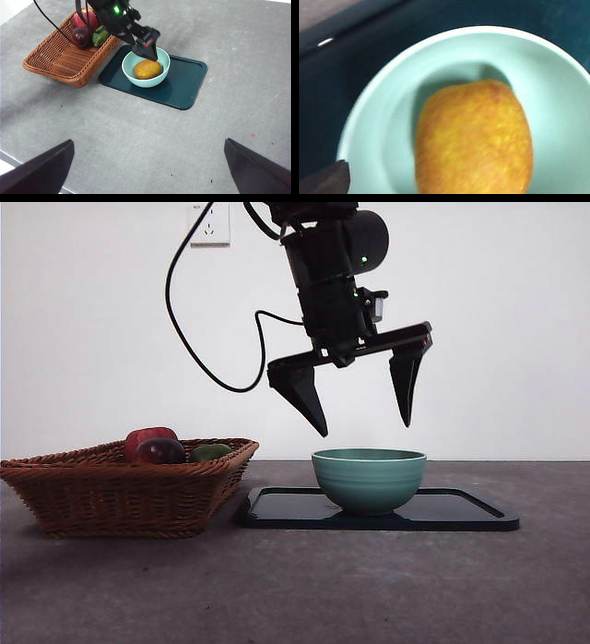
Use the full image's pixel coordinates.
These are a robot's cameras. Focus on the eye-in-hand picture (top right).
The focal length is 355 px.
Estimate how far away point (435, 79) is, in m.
0.19
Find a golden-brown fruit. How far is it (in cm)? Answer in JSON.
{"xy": [473, 152], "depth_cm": 15.9}
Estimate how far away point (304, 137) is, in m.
0.20
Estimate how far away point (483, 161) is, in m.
0.16
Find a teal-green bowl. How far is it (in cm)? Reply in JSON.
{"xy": [562, 120], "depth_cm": 18.7}
